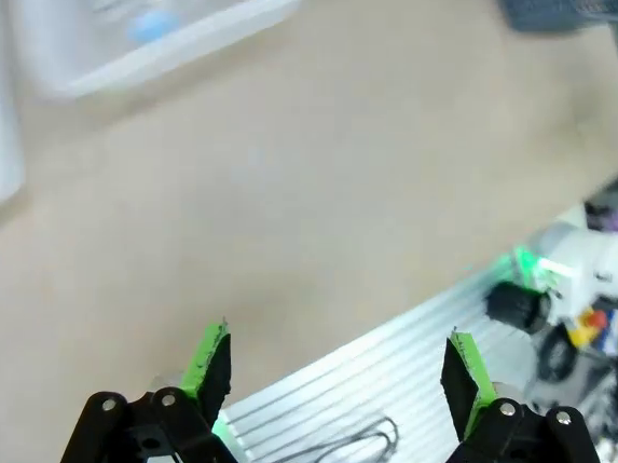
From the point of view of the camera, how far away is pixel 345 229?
40.3 centimetres

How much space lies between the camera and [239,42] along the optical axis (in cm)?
36.2

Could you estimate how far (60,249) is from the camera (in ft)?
1.03

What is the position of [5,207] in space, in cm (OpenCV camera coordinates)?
(-28.7, -2.5, 29.2)

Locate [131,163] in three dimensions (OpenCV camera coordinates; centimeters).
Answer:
(-16.5, -6.4, 33.6)

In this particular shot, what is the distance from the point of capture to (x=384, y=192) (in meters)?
0.41

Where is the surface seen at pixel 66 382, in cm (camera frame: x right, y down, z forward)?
(-23.8, 14.6, 31.2)

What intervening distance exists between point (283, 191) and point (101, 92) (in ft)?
0.68

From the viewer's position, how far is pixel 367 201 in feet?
1.34

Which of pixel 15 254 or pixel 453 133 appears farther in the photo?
pixel 453 133

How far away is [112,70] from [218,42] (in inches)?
4.25

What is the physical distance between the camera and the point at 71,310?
31.8 cm

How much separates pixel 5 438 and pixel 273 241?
36.1 centimetres

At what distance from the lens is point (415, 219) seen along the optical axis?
432 mm

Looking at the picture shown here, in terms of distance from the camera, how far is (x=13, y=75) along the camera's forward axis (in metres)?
0.28

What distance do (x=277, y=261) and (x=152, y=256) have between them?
0.397 ft

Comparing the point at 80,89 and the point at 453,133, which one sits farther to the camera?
the point at 453,133

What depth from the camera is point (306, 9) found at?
0.37 meters

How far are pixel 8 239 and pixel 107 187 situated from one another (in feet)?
0.38

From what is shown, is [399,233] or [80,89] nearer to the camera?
[80,89]

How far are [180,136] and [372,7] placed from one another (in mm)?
255
